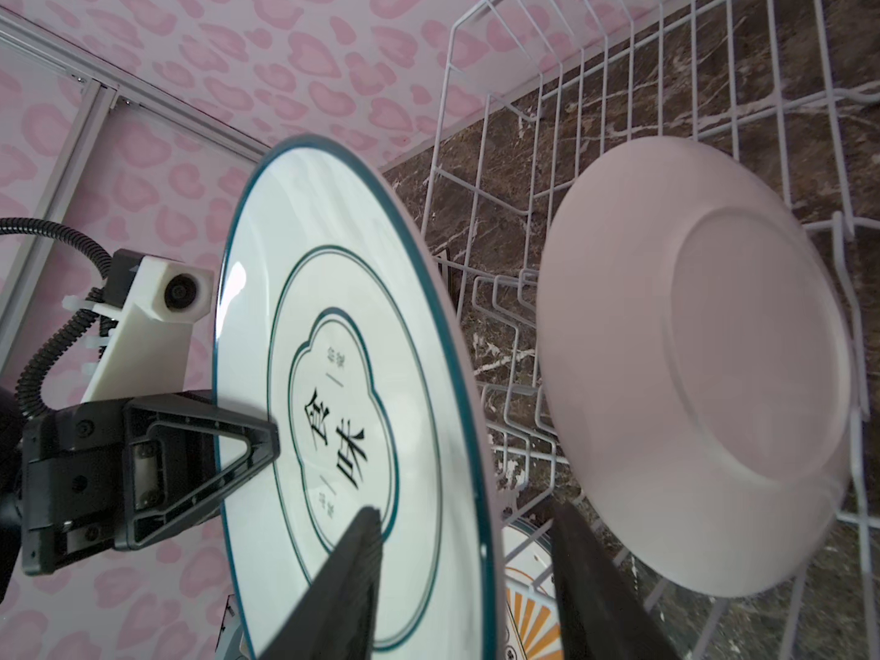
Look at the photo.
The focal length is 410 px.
the top plate at column 340, row 350 depth along approach from the jaw tips: 63 mm
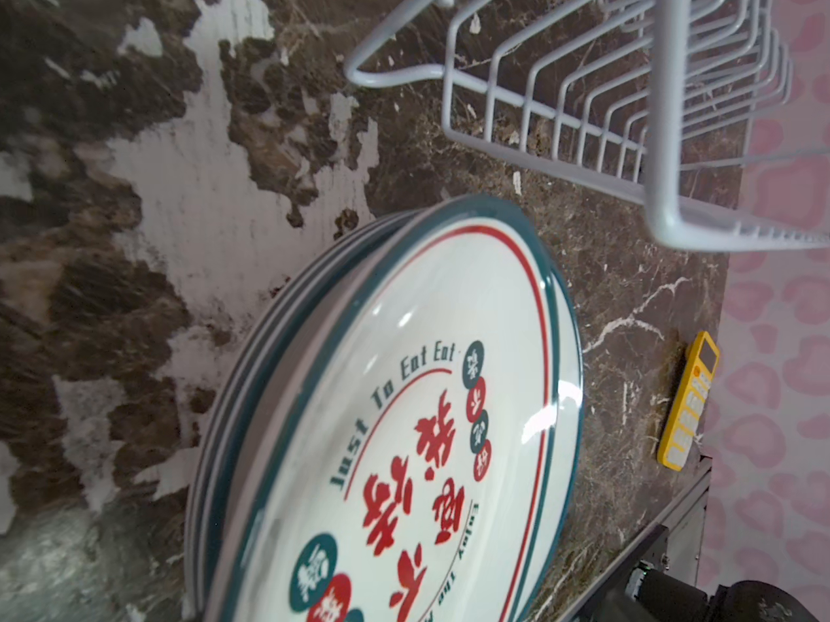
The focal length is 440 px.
the top plate at column 367, row 594 depth along approach from the jaw tips: 26 mm
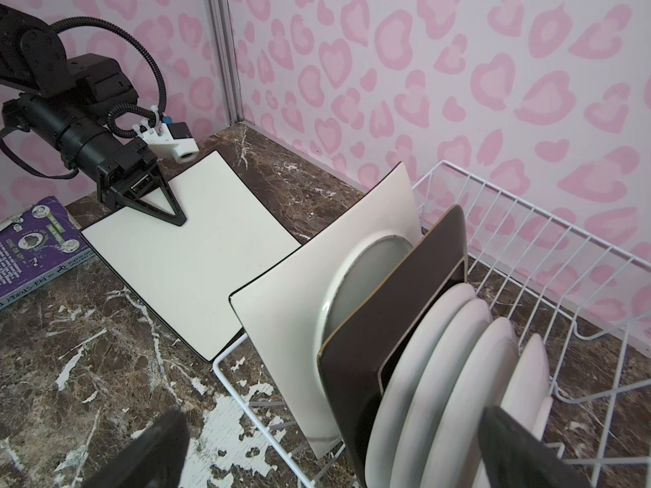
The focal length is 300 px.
the brown-black plate at column 362, row 350 depth along approach from the jaw tips: 88 mm
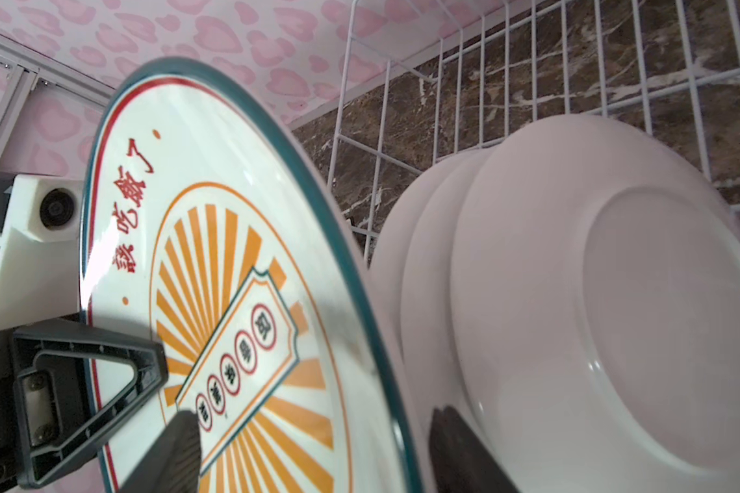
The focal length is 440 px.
the round white plate at column 624, row 354 depth along approach from the jaw tips: 62 mm
